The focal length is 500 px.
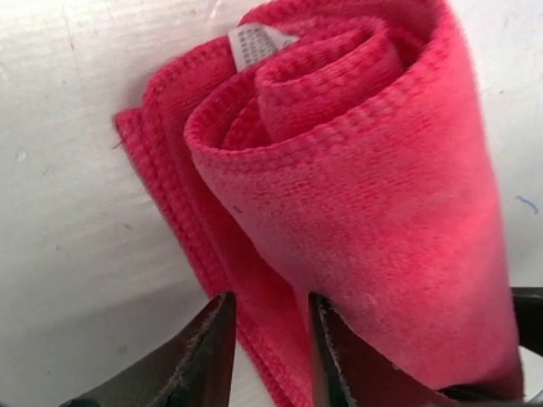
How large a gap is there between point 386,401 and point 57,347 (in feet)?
0.381

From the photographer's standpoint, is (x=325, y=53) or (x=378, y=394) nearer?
(x=378, y=394)

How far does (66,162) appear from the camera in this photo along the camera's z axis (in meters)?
0.145

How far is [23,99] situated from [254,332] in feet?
0.330

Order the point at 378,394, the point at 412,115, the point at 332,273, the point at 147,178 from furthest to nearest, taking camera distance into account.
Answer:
the point at 147,178
the point at 332,273
the point at 412,115
the point at 378,394

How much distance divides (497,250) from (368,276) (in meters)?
0.043

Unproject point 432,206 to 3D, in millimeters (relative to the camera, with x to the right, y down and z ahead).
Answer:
(39, 1, 119)

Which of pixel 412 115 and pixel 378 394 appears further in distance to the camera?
pixel 412 115

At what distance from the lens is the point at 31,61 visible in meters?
0.137

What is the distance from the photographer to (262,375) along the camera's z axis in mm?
184

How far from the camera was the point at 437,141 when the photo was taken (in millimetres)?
110

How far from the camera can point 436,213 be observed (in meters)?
0.121

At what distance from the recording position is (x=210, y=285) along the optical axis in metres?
0.168

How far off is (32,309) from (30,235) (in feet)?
0.073

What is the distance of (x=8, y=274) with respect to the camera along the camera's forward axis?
14.3 centimetres

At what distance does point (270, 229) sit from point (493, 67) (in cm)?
16.6

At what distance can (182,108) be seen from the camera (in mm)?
145

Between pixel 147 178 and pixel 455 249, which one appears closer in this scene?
pixel 455 249

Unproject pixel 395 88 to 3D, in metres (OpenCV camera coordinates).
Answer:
(0.026, -0.024, 0.104)

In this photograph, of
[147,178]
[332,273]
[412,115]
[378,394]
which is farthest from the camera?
[147,178]

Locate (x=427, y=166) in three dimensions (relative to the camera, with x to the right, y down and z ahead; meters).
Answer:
(0.036, -0.008, 0.112)

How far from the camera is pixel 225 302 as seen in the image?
0.132m
